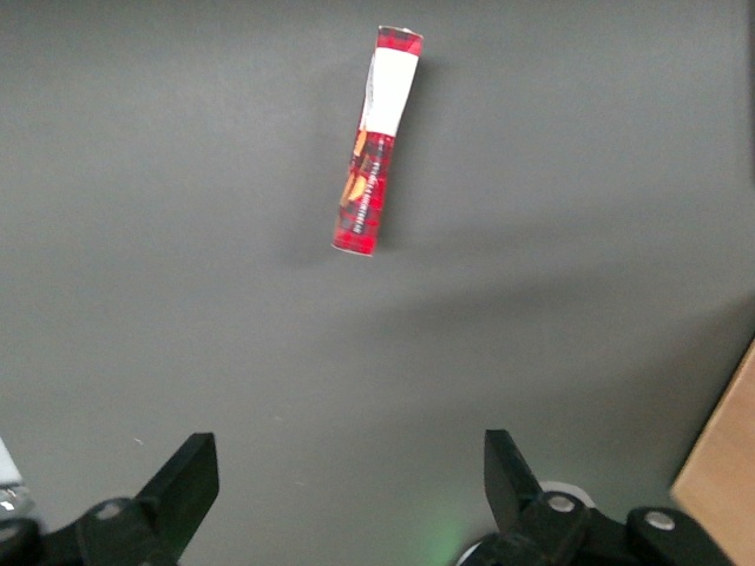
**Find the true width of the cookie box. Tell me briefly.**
About 0.038 meters, judging by the image.

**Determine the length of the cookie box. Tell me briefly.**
Best guess, 0.210 meters.

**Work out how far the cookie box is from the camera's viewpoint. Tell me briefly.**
Somewhere near 0.428 meters.

